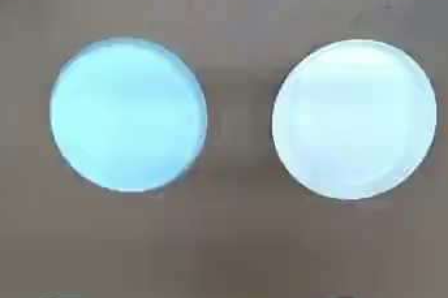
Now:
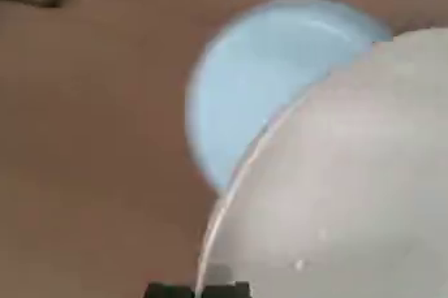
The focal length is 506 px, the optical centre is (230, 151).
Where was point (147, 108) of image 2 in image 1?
[16, 127]
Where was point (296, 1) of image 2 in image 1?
[112, 38]
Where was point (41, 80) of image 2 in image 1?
out of view
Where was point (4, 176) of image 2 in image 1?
out of view
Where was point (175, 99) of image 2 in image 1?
[37, 116]
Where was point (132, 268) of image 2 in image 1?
[21, 256]
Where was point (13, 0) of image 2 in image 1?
out of view
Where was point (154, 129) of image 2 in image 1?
[23, 141]
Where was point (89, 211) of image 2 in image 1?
out of view
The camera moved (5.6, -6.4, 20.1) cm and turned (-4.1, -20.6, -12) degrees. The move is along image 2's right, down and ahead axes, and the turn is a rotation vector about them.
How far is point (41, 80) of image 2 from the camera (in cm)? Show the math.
Match in image 1: out of view, so can't triangulate
Depth by eye ≈ 47.4 cm
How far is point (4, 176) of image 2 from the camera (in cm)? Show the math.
Match in image 1: out of view, so can't triangulate
Depth by eye ≈ 53.8 cm
